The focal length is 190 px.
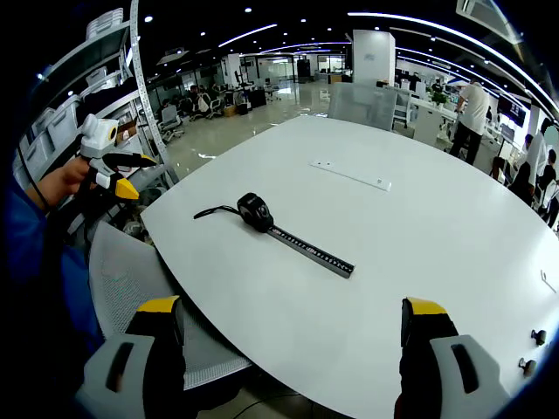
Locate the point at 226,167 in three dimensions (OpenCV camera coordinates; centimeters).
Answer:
(-25.1, -19.7, 73.2)

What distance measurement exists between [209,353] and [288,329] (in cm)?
16.1

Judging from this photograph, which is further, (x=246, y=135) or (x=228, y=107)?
(x=228, y=107)

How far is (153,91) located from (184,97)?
1.21 metres

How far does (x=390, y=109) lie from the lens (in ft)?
2.88

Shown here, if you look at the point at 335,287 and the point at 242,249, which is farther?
the point at 242,249

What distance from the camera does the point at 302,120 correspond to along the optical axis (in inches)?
42.48

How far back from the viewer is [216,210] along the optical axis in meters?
0.54

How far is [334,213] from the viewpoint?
484 mm

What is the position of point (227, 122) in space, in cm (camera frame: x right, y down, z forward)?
(-141.9, -219.8, 391.4)

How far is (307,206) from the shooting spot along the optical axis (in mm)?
511

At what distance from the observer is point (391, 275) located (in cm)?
33.8

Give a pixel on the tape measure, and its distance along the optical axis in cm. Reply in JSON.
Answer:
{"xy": [256, 212], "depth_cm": 42.5}

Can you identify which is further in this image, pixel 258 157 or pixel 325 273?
pixel 258 157

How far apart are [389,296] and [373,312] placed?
0.165 feet

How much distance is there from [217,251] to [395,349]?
0.45m

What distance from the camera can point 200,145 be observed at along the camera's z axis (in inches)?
123.84

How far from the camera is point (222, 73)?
4.69 m
